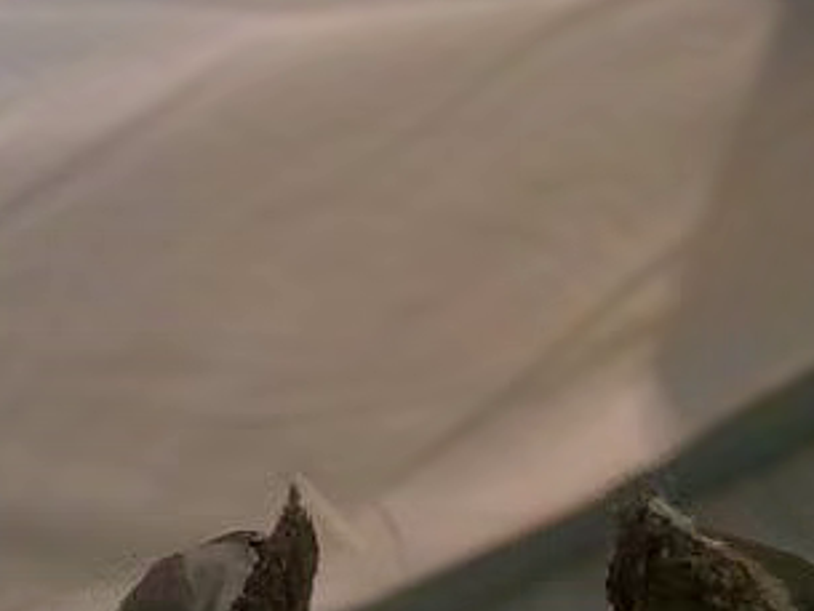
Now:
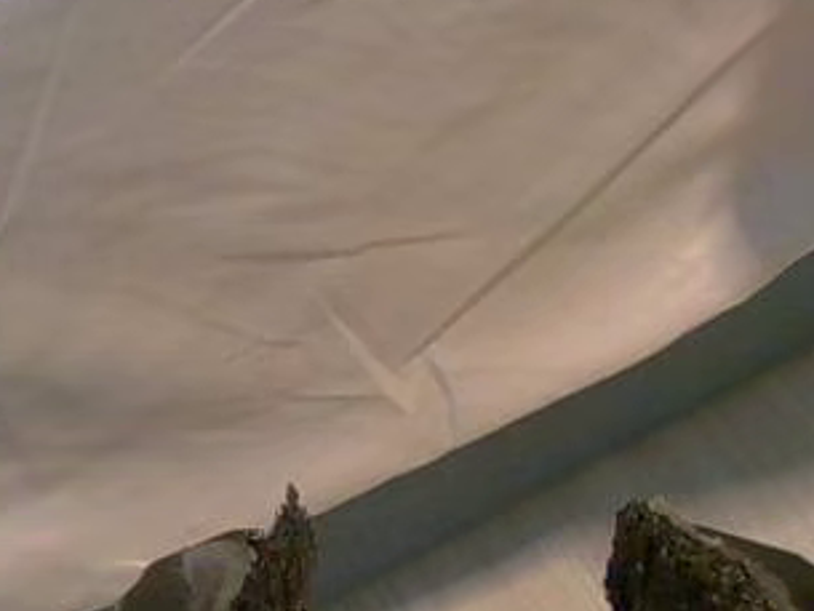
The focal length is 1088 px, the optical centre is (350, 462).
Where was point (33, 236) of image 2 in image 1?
[27, 408]
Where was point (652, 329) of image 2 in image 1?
[587, 480]
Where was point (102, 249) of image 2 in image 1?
[89, 419]
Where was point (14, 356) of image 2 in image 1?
[1, 509]
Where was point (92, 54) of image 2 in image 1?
[92, 261]
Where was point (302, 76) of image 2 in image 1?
[277, 275]
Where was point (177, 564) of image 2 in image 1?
on the gripper
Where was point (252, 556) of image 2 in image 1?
on the gripper
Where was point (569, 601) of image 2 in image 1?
out of view
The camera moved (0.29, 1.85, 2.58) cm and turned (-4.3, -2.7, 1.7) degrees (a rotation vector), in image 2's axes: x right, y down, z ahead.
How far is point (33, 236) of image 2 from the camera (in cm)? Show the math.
In image 1: (27, 408)
Lens distortion: small
Corrected for the turn = (27, 408) rotated by (4.3, 2.7, -1.7) degrees = (78, 336)
Disparity in y = 336 - 236 = 100 px
Pixels from centre = 336 - 462 = -126 px
Depth = (focal length × move down - pixels from centre × move ahead) / disparity = (1088 × 1.85 - (-126) × 2.58) / 100 = (2012.8 - (-325.08)) / 100 = 2337.88 / 100 = 23.4 cm
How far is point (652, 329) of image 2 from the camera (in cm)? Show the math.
In image 1: (587, 480)
Lens distortion: small
Corrected for the turn = (587, 480) rotated by (4.3, 2.7, -1.7) degrees = (641, 390)
Disparity in y = 390 - 329 = 61 px
Pixels from centre = 390 - 462 = -72 px
Depth = (focal length × move down - pixels from centre × move ahead) / disparity = (1088 × 1.85 - (-72) × 2.58) / 61 = (2012.8 - (-185.76)) / 61 = 2198.56 / 61 = 36.0 cm
